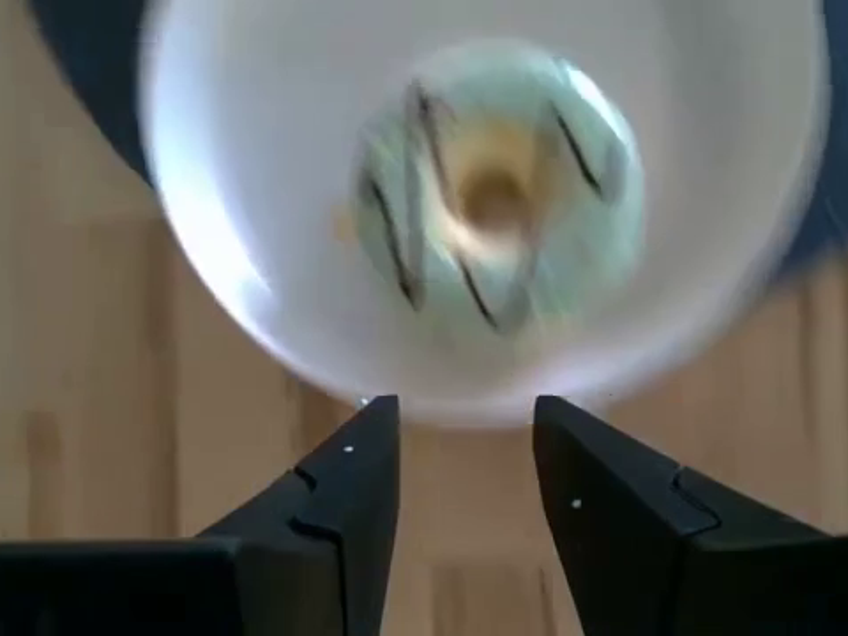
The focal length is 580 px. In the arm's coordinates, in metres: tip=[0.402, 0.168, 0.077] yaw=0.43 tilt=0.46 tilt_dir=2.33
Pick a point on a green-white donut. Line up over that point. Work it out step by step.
Green-white donut: pixel (499, 184)
Going straight down, the gripper lands at: (489, 402)
Gap right in the image ≈ 0.003 m
Gap up in the image ≈ 0.058 m
Image right, in the arm's axes = (cos(yaw), sin(yaw)) = (cos(0.43), sin(0.43)) = (0.909, 0.417)
Image up, in the arm's axes = (-sin(yaw), cos(yaw)) = (-0.417, 0.909)
Move = gap right × image right + gap up × image up = 0.003 × (0.909, 0.417) + 0.058 × (-0.417, 0.909) = (-0.021, 0.054) m
New position = tip + move = (0.402, 0.168) + (-0.021, 0.054) = (0.381, 0.222) m
Distance to move = √((-0.021)² + 0.054²) = 0.058 m
Lined up before moving (within 0.02 m)? 0.058 ≥ 0.02, so no
